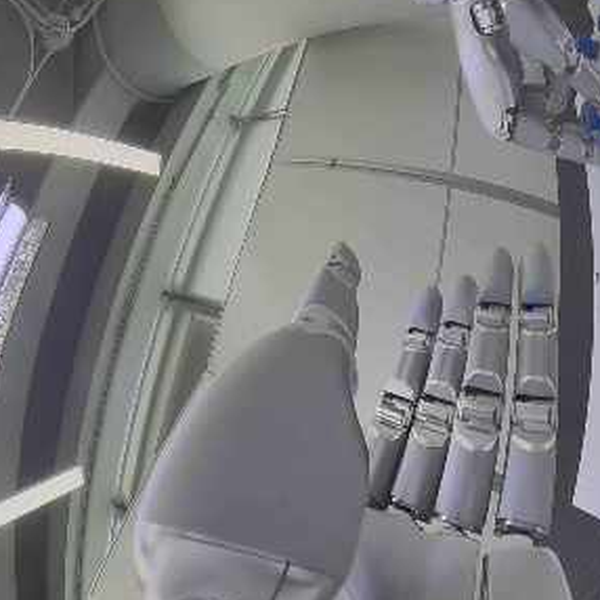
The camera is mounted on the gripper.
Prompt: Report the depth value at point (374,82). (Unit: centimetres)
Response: Maybe 131.6 centimetres.

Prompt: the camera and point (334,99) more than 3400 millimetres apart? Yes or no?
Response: no

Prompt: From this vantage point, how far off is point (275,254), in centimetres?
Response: 129.0 centimetres from the camera.

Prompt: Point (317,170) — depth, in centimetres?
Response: Around 131.4 centimetres.

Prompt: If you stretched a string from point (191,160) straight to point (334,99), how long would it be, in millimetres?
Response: Around 1194 millimetres.

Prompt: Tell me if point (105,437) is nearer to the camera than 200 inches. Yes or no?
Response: yes

